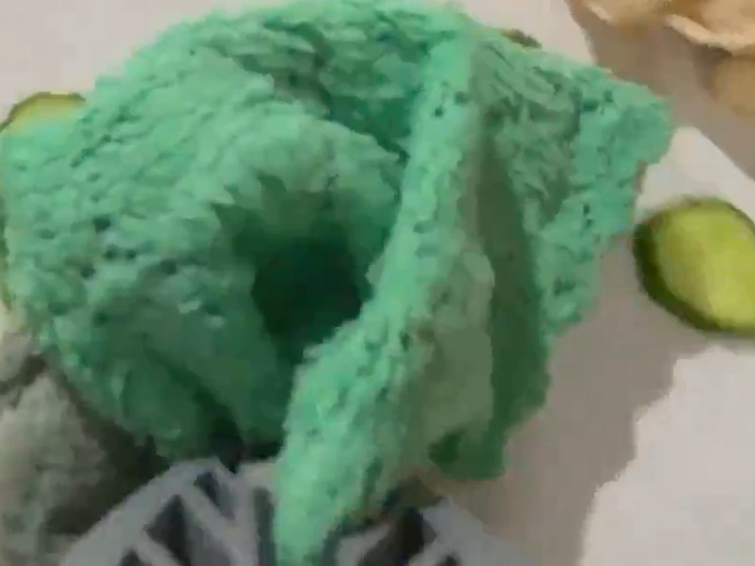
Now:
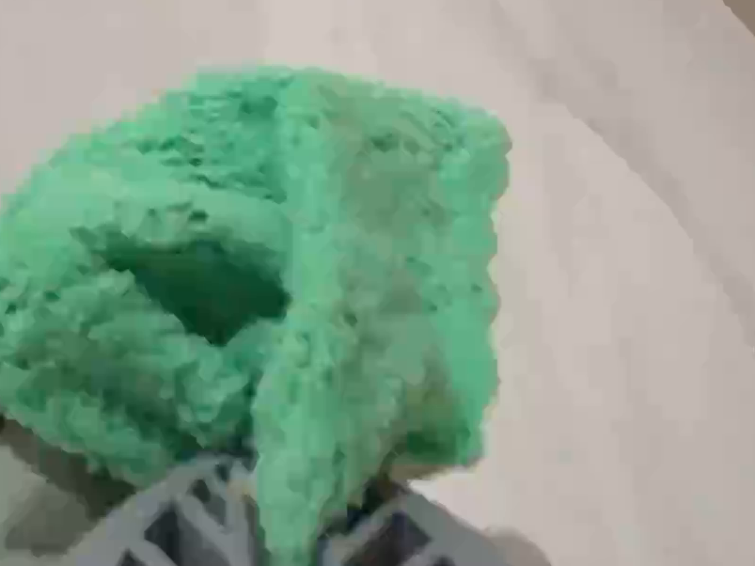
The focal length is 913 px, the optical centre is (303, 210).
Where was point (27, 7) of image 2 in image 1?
out of view
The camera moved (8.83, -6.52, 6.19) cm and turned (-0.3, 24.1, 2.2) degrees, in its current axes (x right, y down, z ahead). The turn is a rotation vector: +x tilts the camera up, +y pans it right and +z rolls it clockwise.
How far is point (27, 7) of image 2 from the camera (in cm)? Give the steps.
Match in image 1: out of view, so can't triangulate
Estimated depth ≈ 23.9 cm
